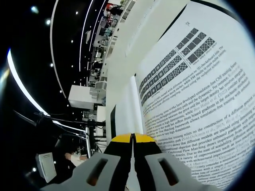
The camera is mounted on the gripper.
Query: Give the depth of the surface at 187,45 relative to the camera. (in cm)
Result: 5.8 centimeters
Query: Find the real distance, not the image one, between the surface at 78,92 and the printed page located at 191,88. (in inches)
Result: 188.0 inches
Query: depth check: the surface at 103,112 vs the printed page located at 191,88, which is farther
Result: The surface at 103,112
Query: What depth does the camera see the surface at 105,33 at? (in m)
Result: 4.040 meters
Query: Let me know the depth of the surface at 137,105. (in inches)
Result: 5.5 inches
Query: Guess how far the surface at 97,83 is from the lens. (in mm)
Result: 3009 millimeters
